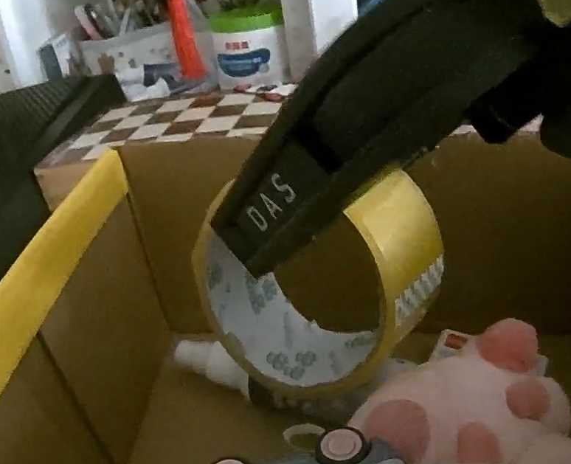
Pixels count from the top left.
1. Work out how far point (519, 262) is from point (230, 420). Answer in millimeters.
154
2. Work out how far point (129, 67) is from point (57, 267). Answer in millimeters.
561
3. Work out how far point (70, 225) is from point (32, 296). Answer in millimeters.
37
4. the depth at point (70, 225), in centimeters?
20.3
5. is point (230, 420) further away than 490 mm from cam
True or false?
False
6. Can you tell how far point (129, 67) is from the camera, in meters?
0.687
